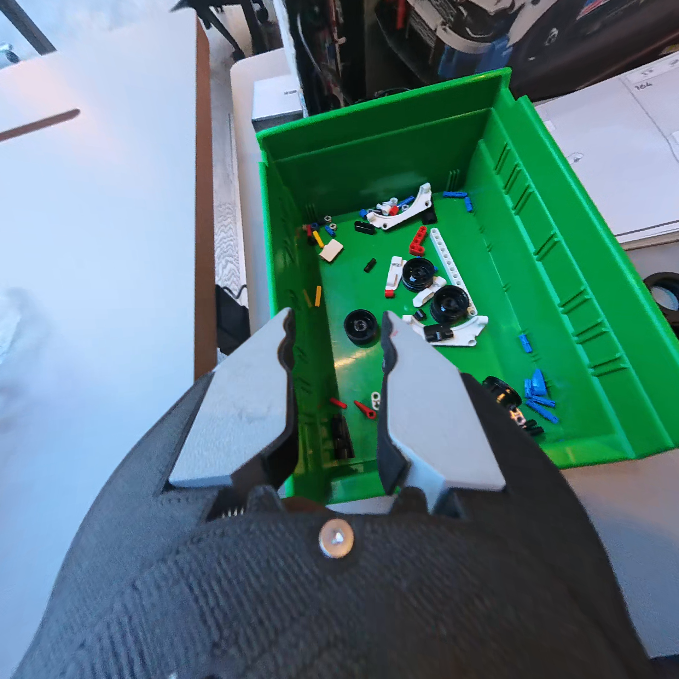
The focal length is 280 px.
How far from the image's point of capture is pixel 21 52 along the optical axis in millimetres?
2016

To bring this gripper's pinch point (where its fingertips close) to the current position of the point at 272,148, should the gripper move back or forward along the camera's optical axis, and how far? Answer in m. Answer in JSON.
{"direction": "forward", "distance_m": 0.099}

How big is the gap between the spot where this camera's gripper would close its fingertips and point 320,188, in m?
0.198

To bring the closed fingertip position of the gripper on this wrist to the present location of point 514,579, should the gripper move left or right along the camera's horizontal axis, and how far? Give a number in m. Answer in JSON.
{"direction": "right", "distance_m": 0.028}

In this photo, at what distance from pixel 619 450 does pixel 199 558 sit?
23.7 cm

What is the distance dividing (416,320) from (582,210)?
0.132m

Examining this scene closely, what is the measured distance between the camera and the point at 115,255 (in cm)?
26.1

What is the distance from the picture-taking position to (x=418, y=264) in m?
0.278

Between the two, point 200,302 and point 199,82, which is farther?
point 199,82

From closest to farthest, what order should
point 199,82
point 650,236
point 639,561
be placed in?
point 639,561 → point 650,236 → point 199,82

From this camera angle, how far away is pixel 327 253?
30.4 cm

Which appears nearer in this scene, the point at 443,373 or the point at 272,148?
the point at 443,373

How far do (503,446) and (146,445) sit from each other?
8.7cm

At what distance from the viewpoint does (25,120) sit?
36.3cm

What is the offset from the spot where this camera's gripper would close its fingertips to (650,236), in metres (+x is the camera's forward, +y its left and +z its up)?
(0.103, -0.278, 0.077)

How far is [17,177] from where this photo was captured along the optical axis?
328 mm

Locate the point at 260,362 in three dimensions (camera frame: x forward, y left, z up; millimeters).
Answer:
(97, 27, -8)

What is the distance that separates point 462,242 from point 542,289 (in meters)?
0.099

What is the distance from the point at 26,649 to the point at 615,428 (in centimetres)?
37.4

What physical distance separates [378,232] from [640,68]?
321mm

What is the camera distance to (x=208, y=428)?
0.243ft

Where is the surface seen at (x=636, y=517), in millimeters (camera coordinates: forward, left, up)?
(205, -213, -128)

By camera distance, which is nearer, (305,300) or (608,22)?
(305,300)

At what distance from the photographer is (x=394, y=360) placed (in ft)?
0.327

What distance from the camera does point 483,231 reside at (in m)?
0.288

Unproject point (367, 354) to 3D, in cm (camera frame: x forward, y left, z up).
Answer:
(26.8, -2.6, -1.4)

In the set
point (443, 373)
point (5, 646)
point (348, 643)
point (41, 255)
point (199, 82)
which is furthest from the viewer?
point (199, 82)
